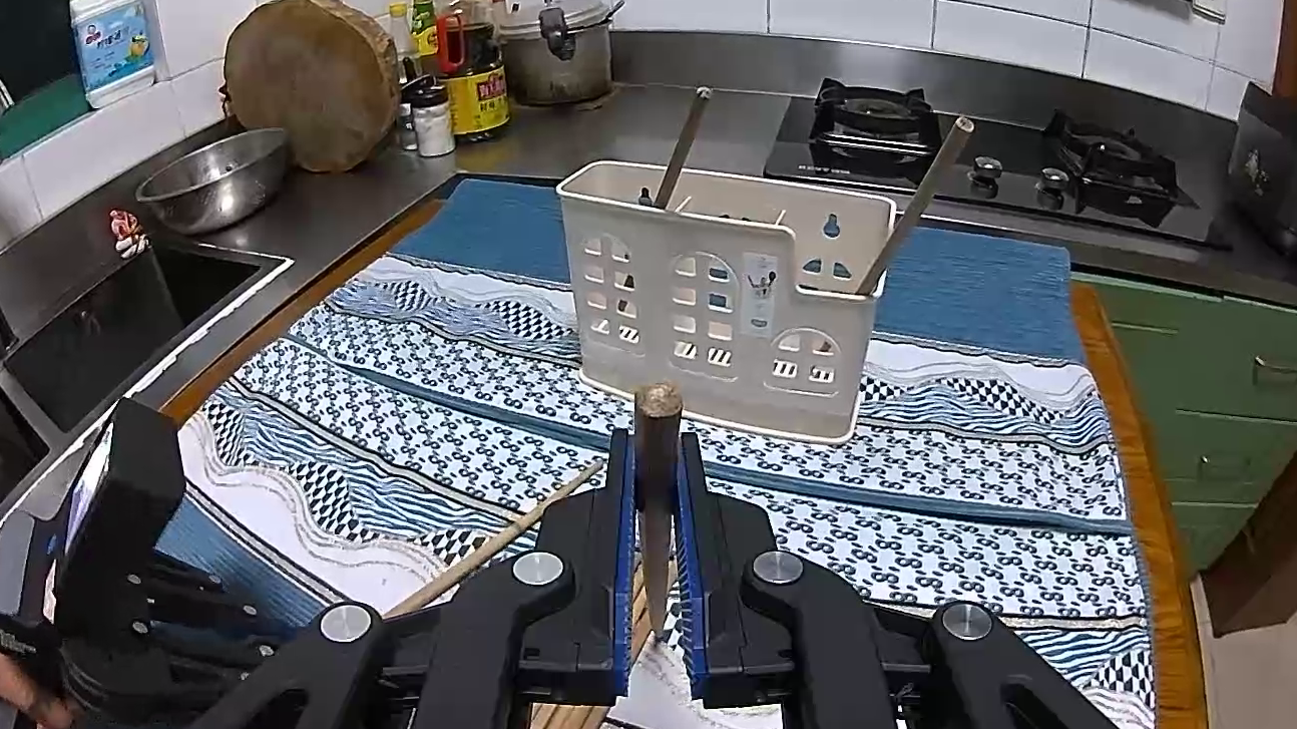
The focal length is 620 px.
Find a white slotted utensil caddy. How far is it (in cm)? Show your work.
Position in the image: (723, 294)
Endpoints: (571, 278), (872, 321)
Apparent size = sqrt((872 - 571)**2 + (321 - 278)**2) = 304 px
True size ~ 18.5 cm
Distance from the camera = focal length * true size / apparent size = 620 * 18.5 / 304 = 37.7 cm
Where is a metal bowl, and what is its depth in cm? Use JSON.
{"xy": [209, 190], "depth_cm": 71.8}
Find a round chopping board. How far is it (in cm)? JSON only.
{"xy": [310, 67], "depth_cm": 82.2}
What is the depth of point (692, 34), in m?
1.165
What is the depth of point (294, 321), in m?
0.547
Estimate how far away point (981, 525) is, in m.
0.303
